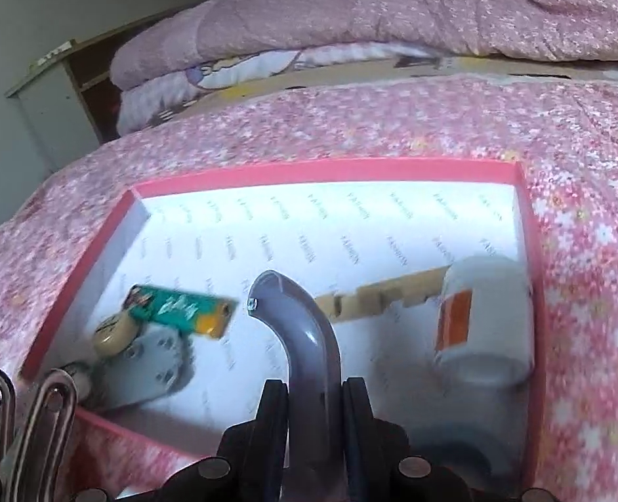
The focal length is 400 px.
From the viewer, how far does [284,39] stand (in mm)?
667

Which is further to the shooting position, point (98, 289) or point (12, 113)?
point (12, 113)

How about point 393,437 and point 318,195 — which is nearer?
point 393,437

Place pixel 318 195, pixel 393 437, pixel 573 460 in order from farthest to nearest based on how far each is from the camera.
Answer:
pixel 318 195, pixel 573 460, pixel 393 437

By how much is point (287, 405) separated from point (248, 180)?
18.8 centimetres

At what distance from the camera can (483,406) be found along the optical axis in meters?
0.146

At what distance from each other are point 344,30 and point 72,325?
2.023 ft

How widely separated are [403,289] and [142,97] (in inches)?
34.09

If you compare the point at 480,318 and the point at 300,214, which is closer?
the point at 480,318

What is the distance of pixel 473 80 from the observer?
42.5 centimetres

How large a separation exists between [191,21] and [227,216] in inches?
26.83

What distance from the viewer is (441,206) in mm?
229

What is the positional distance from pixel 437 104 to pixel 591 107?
6.79 inches

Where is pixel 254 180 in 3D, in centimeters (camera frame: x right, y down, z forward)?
(-3.6, -4.7, 26.5)

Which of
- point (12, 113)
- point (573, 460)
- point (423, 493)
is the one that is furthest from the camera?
point (12, 113)

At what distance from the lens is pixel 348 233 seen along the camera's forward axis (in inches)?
9.30

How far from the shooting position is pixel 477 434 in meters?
0.132

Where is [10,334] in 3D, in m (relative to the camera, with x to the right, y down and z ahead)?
(-0.268, 0.067, 0.283)

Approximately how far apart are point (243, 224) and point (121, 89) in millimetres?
832

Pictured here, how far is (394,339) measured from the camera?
18.3 centimetres

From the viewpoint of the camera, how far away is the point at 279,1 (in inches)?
26.07

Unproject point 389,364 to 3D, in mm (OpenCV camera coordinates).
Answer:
(37, 51, 176)

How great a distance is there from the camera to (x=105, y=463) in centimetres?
18.0
